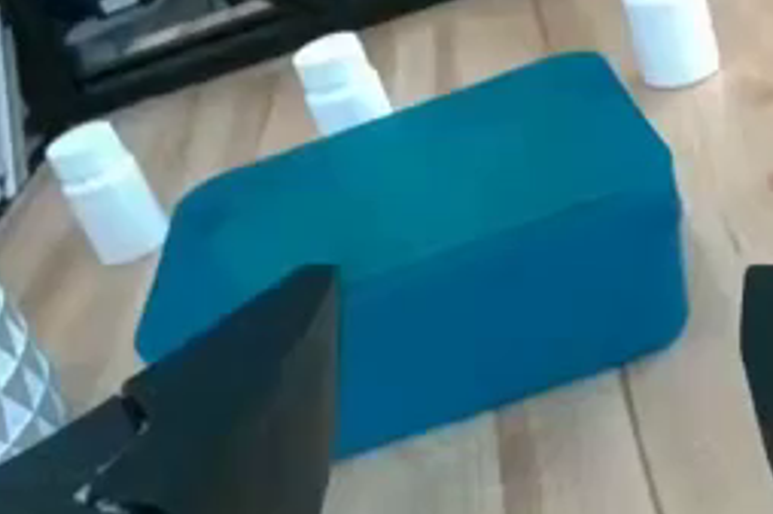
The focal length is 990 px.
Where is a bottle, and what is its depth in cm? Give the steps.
Pixel: (104, 190)
Endpoints: (73, 128), (142, 256)
Apparent size = sqrt((142 - 73)^2 + (256 - 128)^2) = 145 px
True size ≈ 7.7 cm
Distance from the camera = focal length * true size / apparent size = 990 * 7.7 / 145 = 52.6 cm
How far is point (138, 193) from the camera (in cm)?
52.4
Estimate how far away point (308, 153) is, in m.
0.413
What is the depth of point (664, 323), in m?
0.334
